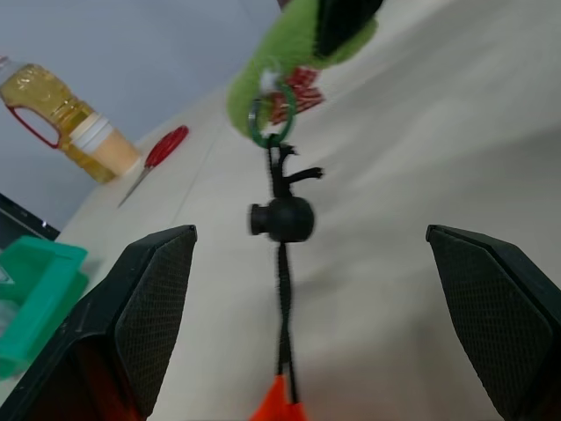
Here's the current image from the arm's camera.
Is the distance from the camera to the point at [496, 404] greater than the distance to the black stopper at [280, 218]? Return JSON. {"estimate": false}
